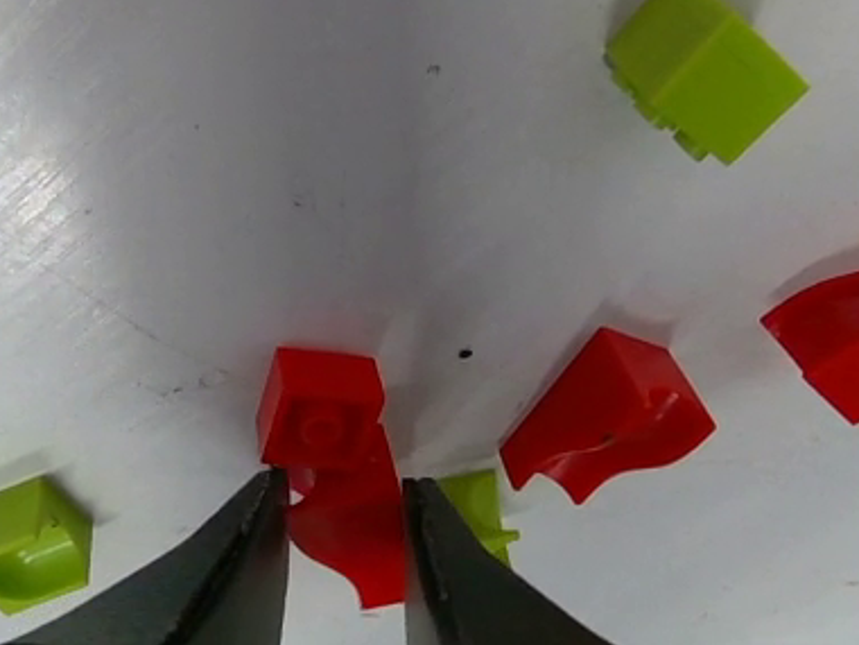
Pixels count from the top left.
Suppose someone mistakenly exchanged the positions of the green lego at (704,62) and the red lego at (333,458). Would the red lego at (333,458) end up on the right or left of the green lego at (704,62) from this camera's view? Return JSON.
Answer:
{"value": "right"}
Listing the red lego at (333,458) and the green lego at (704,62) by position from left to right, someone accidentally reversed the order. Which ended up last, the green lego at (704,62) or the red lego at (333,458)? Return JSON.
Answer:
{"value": "the red lego"}
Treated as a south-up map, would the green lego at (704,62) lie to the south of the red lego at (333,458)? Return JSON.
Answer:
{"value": "yes"}
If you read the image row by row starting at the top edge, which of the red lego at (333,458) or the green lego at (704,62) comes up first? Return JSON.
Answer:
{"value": "the green lego"}
